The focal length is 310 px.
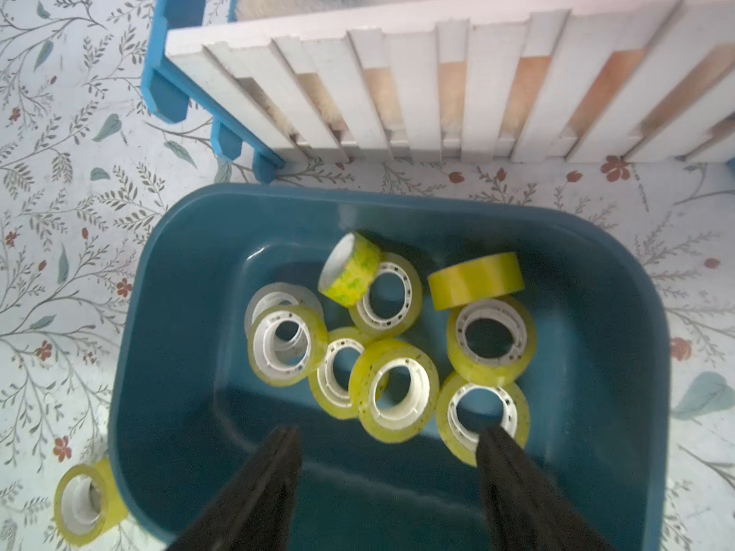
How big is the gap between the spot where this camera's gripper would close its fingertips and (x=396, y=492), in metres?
0.117

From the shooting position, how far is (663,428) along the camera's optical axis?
105 millimetres

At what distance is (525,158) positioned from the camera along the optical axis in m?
0.182

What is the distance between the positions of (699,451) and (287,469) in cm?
21.0

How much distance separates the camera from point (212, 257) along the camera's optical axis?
0.670ft

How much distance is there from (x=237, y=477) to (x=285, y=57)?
0.142m

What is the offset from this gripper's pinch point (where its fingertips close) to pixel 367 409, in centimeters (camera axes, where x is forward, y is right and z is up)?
(6.7, -0.6, -1.6)

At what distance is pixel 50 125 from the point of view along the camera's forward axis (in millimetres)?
305

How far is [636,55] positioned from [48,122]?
1.474 ft

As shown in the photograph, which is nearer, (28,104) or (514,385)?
(514,385)

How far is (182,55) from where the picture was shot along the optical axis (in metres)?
0.135

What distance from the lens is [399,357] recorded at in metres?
0.166

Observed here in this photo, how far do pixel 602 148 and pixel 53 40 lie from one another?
48.3cm

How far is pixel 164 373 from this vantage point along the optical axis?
18.9 cm

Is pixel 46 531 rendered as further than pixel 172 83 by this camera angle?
Yes

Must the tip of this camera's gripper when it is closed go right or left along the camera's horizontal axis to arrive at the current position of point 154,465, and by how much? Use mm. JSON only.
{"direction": "left", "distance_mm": 121}

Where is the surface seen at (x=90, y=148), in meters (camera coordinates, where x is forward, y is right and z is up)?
(0.288, -0.244, 0.105)

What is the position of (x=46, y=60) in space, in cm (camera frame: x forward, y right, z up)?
(31.5, -30.8, 19.4)

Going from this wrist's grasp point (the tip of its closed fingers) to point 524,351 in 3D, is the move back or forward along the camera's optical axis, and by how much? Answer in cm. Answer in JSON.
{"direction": "forward", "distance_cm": 5.4}

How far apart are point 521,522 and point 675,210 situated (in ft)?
0.621

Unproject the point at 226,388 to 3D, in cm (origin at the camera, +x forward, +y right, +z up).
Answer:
(22.3, -9.7, -7.3)

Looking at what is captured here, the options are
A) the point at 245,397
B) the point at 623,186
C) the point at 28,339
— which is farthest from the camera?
the point at 28,339

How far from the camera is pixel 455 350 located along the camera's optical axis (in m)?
0.163

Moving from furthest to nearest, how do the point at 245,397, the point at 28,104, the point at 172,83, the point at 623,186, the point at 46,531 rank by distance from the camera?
the point at 28,104 > the point at 46,531 > the point at 245,397 > the point at 623,186 > the point at 172,83

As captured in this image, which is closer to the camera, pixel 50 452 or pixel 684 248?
pixel 684 248

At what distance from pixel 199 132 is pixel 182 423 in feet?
0.668

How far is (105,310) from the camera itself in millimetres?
267
